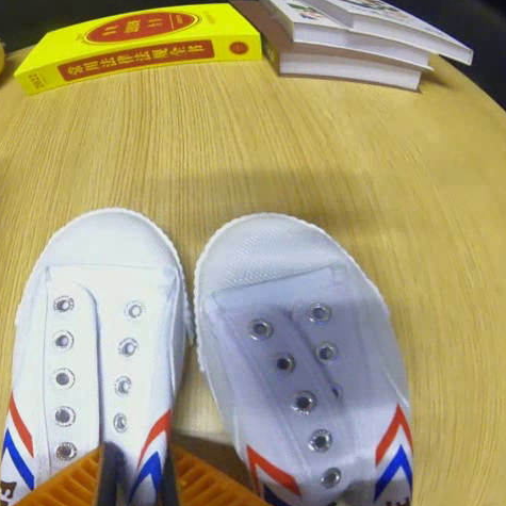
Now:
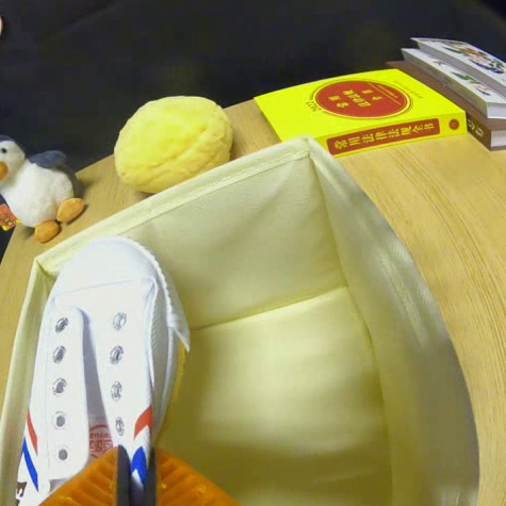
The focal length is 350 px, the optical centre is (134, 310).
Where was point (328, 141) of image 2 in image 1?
[60, 67]
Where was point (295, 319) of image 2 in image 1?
out of view
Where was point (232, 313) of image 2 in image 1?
out of view
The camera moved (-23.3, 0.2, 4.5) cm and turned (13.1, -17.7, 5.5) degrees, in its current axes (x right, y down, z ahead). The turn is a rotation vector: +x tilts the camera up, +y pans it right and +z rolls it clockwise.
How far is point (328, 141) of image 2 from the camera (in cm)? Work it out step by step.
In image 1: (60, 67)
Lens distortion: too large to triangulate
Depth ≈ 31.6 cm
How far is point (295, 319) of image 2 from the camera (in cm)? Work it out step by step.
In image 1: out of view, so can't triangulate
Depth ≈ 27.2 cm
